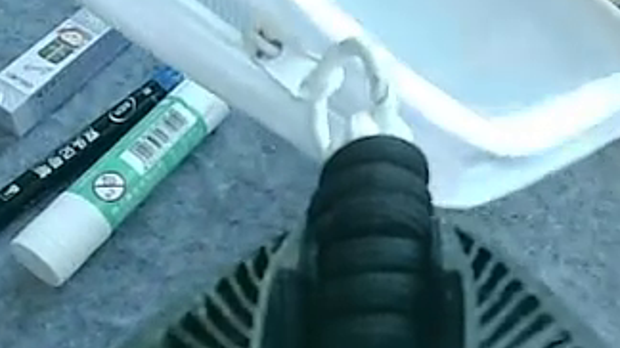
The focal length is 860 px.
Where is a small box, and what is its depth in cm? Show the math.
Pixel: (54, 65)
Endpoints: (33, 46), (71, 94)
Size in pixels = √((71 - 33)² + (94 - 46)²) = 61 px
Physical size ≈ 2.1 cm
Depth = focal length × physical size / size in pixels = 860 × 2.1 / 61 = 29.6 cm
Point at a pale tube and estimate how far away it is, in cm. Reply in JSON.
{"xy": [121, 174], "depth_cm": 27.6}
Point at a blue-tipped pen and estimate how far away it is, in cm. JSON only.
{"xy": [25, 190], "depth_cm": 27.5}
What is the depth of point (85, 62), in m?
0.318
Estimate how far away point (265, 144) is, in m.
0.309
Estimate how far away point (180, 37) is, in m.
0.179
